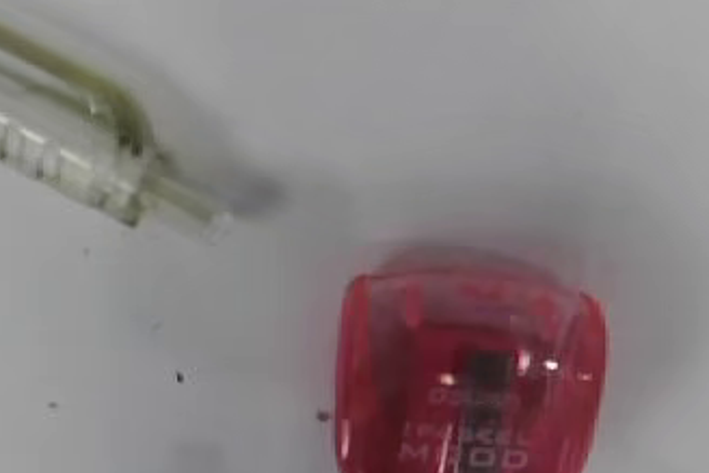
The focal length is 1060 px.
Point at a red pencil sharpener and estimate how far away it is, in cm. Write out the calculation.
Location: (472, 396)
Opposite edges: (335, 395), (598, 415)
Size in pixels = √((598 - 335)² + (415 - 395)²) = 264 px
Real size ≈ 3.7 cm
Depth = focal length · real size / size in pixels = 1060 · 3.7 / 264 = 14.9 cm
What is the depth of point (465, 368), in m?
0.143
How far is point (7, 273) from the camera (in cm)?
15.4
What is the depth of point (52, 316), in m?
0.157
